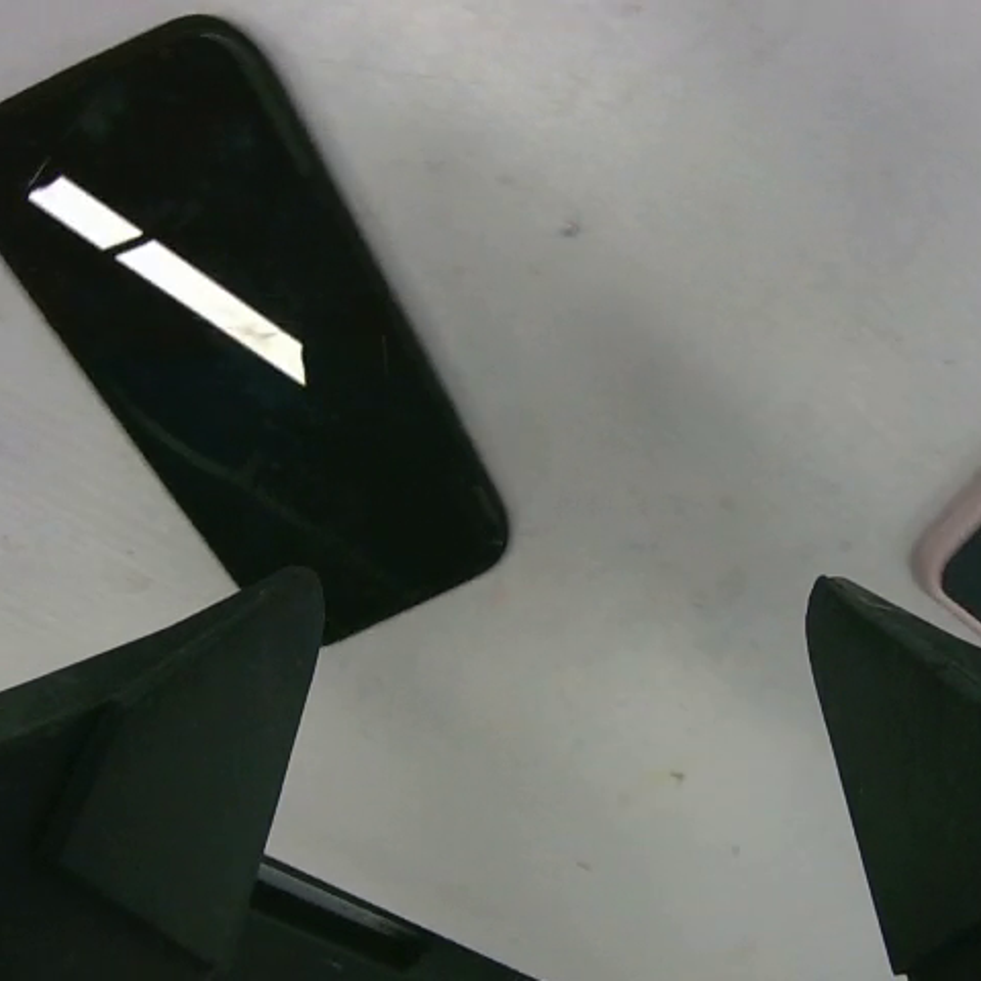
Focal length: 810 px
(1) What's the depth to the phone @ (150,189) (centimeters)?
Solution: Somewhere near 18.2 centimeters.
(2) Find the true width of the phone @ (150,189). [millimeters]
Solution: I'd estimate 77 millimeters.
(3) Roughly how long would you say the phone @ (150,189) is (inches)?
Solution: About 5.9 inches.
